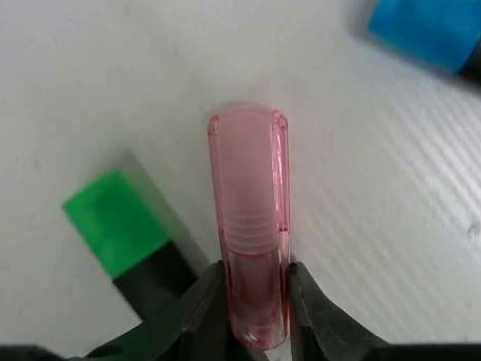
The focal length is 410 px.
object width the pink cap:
24 mm
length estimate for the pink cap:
84 mm
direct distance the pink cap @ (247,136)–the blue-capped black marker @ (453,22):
70 mm
